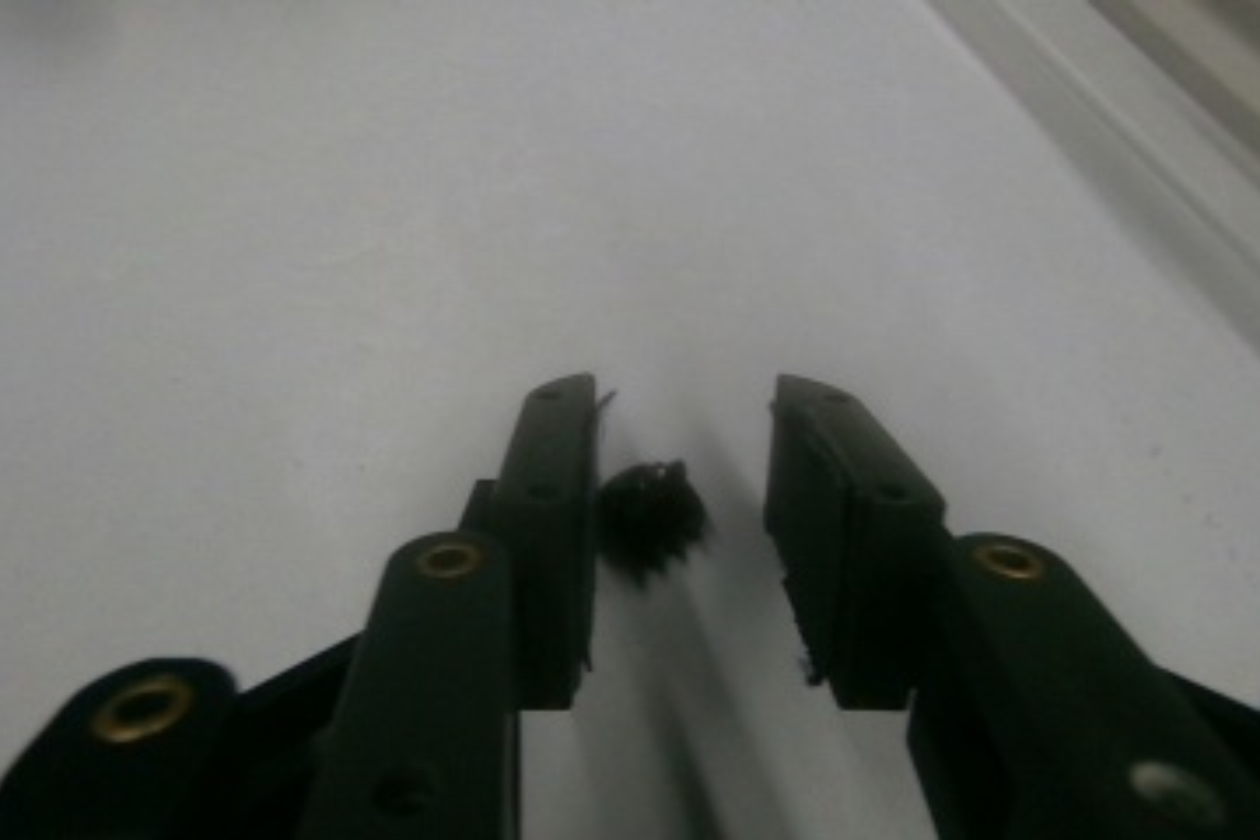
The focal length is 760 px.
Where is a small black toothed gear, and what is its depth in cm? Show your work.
Position in the image: (649, 519)
Opposite edges: (623, 469), (671, 566)
Span in pixels = √((671 - 623)² + (566 - 469)²) = 108 px
Physical span ≈ 1.5 cm
Distance = focal length × physical span / span in pixels = 760 × 1.5 / 108 = 10.6 cm
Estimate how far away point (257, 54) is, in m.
0.15
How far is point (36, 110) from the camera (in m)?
0.14
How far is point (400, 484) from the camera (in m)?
0.11
